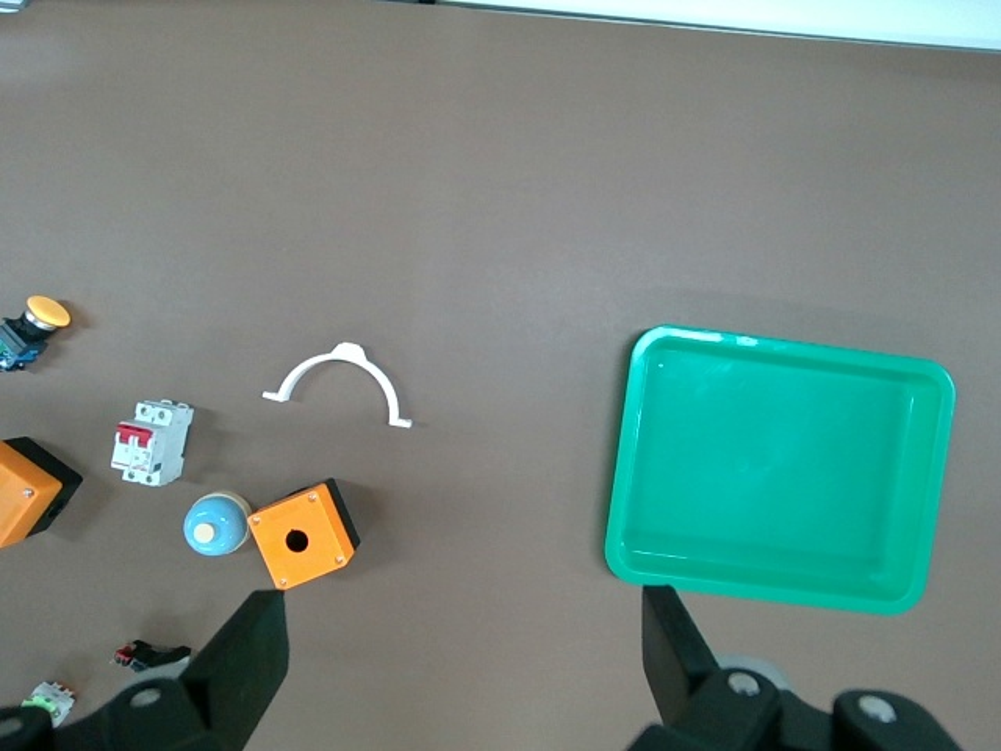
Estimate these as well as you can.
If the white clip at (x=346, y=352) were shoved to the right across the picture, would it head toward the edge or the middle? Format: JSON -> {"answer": "the middle"}
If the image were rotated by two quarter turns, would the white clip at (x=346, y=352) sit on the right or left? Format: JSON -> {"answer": "right"}
